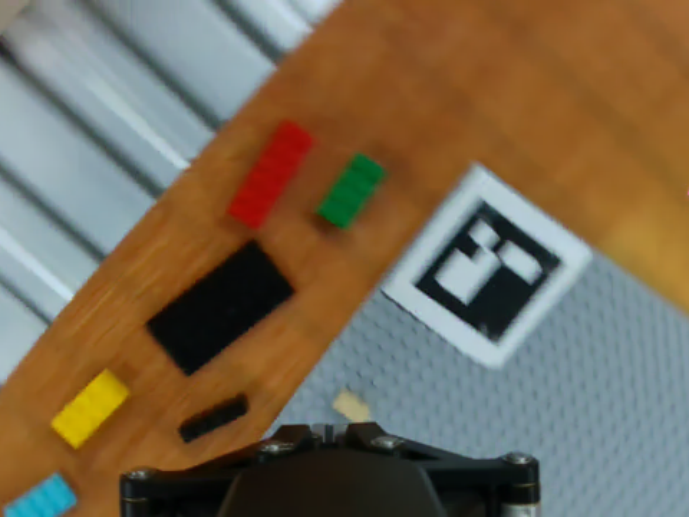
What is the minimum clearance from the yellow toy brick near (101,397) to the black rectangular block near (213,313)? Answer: 2.5 cm
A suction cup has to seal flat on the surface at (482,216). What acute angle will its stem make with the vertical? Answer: 1 degree
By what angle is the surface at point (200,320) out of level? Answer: 1 degree
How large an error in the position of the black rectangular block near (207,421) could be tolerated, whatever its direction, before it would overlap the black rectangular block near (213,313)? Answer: 1.8 cm
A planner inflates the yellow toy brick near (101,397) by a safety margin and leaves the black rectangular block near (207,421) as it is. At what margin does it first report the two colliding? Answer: 2.9 cm
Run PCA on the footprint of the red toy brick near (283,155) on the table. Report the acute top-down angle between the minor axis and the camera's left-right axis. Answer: 37 degrees
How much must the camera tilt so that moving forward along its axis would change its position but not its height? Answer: 84 degrees
